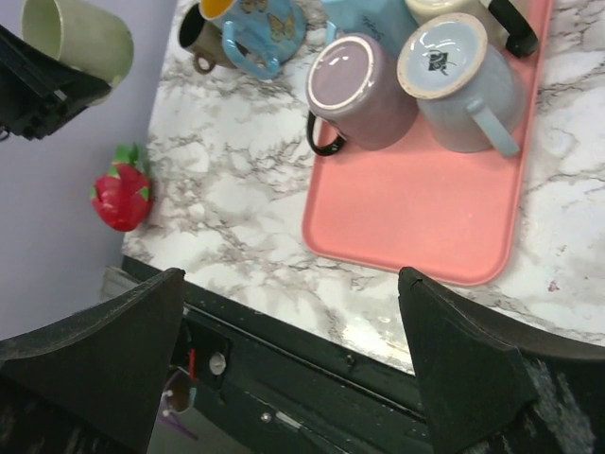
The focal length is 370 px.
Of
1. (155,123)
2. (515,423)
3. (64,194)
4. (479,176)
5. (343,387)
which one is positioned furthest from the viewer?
(155,123)

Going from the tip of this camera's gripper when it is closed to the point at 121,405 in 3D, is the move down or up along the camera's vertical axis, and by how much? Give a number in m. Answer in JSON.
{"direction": "down", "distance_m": 0.027}

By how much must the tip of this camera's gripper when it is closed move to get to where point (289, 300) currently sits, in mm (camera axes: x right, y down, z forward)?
(-12, 66, 299)

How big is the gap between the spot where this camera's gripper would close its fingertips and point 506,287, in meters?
0.240

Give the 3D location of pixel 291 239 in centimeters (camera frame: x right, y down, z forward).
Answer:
(-1.7, 1.3, 46.0)

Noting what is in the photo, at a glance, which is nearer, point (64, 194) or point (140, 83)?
point (64, 194)

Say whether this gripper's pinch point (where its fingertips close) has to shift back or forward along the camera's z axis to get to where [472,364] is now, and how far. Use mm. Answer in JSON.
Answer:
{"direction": "back", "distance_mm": 66}

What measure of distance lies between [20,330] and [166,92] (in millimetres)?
497

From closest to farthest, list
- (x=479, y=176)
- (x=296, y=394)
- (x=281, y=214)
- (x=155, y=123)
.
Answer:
(x=479, y=176) < (x=296, y=394) < (x=281, y=214) < (x=155, y=123)

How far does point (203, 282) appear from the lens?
1.804ft

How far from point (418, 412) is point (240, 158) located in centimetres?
39.2

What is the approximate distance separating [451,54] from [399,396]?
302 millimetres

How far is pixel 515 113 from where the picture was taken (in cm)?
30.9

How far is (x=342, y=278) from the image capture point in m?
0.408

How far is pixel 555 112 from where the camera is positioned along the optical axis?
0.307 meters

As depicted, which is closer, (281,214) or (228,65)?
(281,214)

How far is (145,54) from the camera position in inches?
28.62

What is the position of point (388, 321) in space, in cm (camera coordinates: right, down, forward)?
(8.3, 9.2, 36.9)

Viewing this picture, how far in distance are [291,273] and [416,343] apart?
1.093 ft

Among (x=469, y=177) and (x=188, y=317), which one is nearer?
(x=469, y=177)

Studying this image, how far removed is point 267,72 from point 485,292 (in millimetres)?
361

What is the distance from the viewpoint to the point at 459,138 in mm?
321

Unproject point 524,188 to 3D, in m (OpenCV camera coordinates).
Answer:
(0.186, -0.034, 0.313)

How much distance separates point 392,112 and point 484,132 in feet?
0.279

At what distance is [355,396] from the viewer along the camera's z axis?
380 millimetres

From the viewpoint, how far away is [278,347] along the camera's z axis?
17.78 inches

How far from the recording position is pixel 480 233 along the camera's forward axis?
32.6cm
